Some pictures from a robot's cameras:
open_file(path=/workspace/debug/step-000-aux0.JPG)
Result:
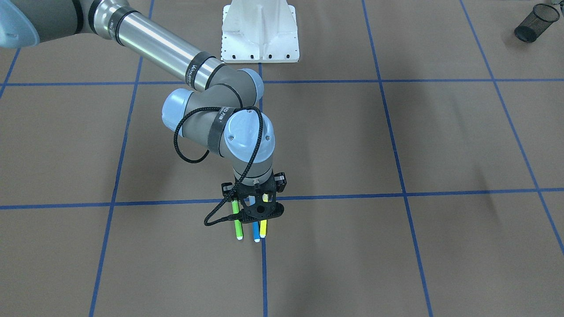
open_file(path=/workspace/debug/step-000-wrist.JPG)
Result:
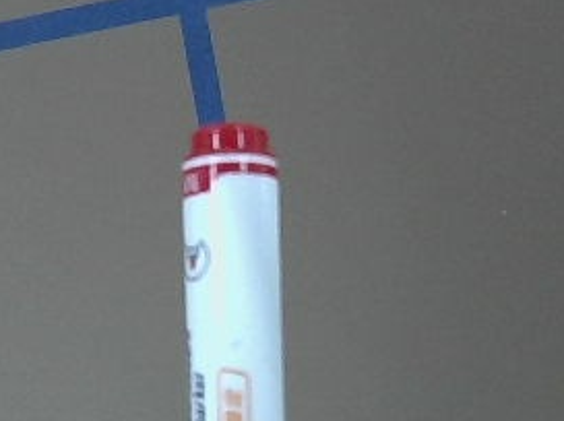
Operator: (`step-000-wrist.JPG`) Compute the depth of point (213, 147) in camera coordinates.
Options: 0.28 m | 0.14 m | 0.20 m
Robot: 0.14 m
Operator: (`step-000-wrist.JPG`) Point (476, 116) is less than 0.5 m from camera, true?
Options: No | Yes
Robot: Yes
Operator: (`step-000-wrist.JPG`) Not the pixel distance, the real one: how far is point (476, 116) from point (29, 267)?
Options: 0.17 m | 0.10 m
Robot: 0.17 m
